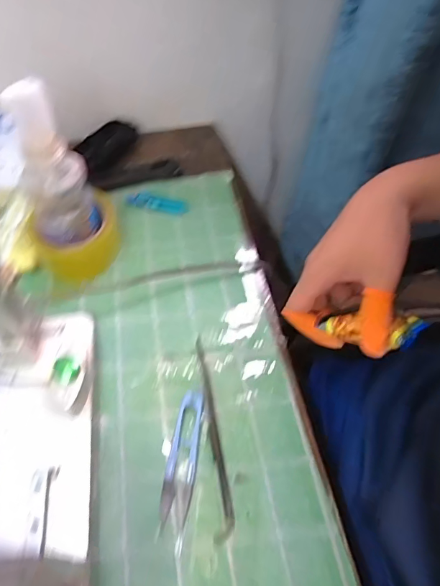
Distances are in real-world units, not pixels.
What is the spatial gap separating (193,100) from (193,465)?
0.508 meters

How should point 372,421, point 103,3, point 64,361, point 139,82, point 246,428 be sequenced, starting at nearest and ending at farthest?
point 64,361 → point 246,428 → point 372,421 → point 103,3 → point 139,82

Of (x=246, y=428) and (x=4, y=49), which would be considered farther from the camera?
(x=4, y=49)

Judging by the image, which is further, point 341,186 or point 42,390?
point 341,186

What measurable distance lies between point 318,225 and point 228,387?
391 millimetres

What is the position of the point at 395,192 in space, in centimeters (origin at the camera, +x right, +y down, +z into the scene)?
(14.1, -8.6, 35.4)

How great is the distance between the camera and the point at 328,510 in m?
0.350

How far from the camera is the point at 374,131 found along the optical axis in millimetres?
524

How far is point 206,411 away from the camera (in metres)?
0.381

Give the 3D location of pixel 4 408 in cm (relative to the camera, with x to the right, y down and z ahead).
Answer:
(-19.2, 10.1, 35.4)

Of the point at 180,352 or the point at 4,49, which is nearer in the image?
the point at 180,352

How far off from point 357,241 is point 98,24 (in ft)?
1.492

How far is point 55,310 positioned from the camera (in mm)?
400

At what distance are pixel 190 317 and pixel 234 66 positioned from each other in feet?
1.206

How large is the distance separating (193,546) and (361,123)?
488mm

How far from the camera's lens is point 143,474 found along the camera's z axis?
13.89 inches

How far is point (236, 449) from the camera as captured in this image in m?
0.370

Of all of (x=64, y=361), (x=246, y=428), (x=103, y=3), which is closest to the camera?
(x=64, y=361)

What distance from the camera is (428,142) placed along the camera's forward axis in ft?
1.887

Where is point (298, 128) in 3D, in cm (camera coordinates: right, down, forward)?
(11.4, -25.0, 61.1)

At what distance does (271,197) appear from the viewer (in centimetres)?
73.5

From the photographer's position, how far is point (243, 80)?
57.3 cm

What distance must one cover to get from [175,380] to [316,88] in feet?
1.384
